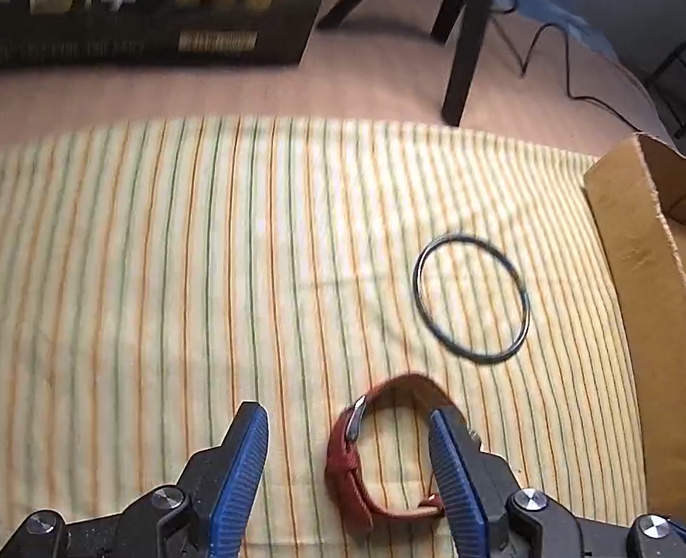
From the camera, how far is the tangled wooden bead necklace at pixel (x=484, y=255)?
This photo doesn't show any tangled wooden bead necklace.
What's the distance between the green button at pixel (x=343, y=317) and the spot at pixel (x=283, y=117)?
This photo doesn't show any green button.
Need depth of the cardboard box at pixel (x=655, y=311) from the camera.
About 21.2 cm.
